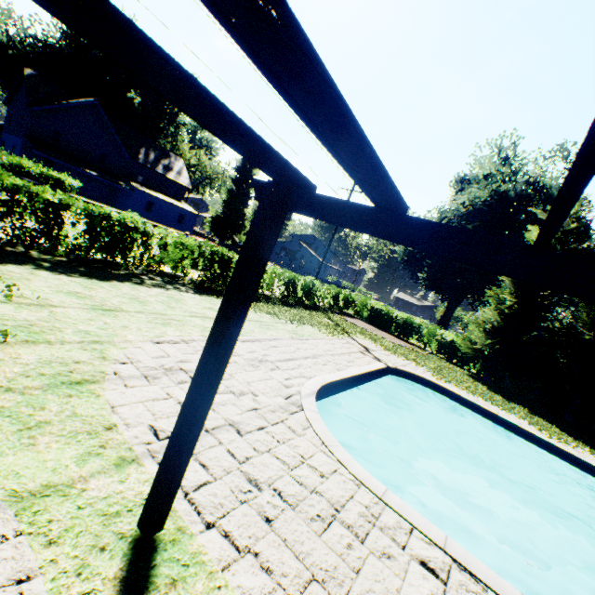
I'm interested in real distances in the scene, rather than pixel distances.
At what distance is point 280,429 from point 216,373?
2859 mm

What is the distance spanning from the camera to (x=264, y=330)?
32.9 feet

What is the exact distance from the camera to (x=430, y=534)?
3.74m

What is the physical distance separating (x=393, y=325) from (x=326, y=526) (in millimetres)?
22300

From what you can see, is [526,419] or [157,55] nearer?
[157,55]

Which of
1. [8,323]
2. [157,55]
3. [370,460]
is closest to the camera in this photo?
[157,55]

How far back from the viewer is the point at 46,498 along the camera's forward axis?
2.44 metres

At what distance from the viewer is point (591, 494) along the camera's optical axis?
392 inches

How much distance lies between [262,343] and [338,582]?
20.2 ft

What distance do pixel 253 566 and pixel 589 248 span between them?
153 ft

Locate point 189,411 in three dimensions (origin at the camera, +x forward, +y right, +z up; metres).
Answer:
(2.34, -0.85, -0.90)

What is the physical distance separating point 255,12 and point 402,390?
1387cm

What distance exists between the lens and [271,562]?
2.66m

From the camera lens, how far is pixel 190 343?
6566 mm

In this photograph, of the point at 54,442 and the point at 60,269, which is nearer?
the point at 54,442

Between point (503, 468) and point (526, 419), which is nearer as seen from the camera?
point (503, 468)

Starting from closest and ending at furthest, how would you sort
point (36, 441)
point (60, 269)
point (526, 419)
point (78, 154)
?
point (36, 441), point (60, 269), point (526, 419), point (78, 154)

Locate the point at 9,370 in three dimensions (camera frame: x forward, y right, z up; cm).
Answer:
(366, -354, -90)

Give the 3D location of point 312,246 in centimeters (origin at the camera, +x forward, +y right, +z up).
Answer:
(7438, 383, 1267)

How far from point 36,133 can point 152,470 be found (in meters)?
45.6

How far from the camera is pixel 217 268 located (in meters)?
13.3

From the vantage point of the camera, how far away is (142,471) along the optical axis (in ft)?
9.96

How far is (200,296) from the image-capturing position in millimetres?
11117
